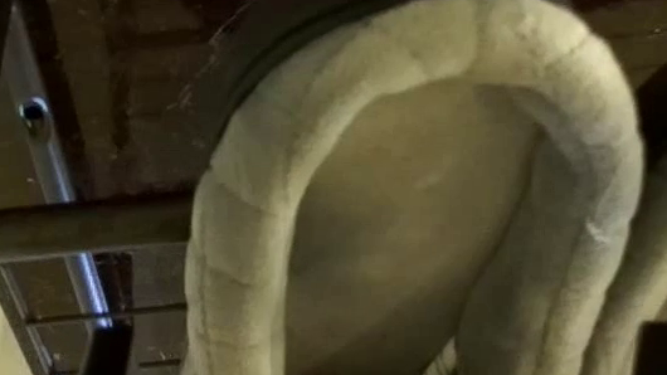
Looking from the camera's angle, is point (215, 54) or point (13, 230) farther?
point (215, 54)

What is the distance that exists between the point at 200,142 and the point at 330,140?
265 millimetres

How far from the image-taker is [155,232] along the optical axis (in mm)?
236

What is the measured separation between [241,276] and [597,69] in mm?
79

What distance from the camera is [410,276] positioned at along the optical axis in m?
0.213

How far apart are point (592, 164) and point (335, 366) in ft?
0.288

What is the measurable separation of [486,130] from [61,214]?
0.379 ft

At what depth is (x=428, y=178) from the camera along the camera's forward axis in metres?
0.189

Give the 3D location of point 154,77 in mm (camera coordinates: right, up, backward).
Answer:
(-78, 48, -397)

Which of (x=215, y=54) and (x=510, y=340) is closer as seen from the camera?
(x=510, y=340)

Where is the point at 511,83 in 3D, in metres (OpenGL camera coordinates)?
(0.031, 0.018, -0.169)

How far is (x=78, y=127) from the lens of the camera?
408 mm

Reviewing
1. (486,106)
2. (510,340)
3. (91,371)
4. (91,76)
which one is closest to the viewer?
(91,371)

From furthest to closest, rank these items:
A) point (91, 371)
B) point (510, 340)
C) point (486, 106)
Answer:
point (510, 340) → point (486, 106) → point (91, 371)

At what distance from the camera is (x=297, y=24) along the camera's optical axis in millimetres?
174

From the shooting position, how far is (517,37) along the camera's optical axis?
164 mm

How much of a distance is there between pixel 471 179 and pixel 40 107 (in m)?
0.231

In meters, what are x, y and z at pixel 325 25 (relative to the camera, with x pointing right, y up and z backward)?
(-0.002, 0.029, -0.170)

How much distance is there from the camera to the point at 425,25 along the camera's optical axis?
163 mm

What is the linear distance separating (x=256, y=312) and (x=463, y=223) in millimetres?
48

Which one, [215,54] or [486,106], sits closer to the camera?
[486,106]

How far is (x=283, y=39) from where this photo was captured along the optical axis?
0.572 feet

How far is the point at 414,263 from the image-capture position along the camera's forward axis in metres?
0.210
